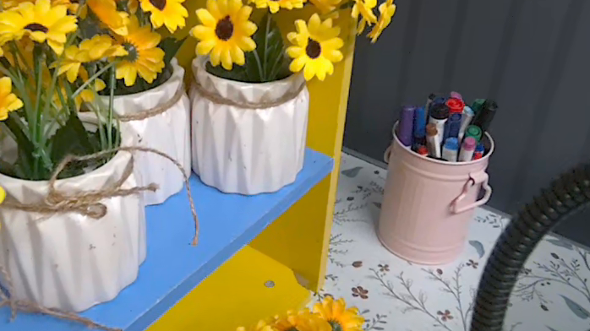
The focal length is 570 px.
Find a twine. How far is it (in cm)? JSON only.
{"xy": [204, 92], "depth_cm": 39.4}
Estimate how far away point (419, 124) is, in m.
0.538
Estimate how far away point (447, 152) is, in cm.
52.6
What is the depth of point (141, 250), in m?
0.349
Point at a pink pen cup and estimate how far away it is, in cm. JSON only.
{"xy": [434, 194], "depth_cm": 53.8}
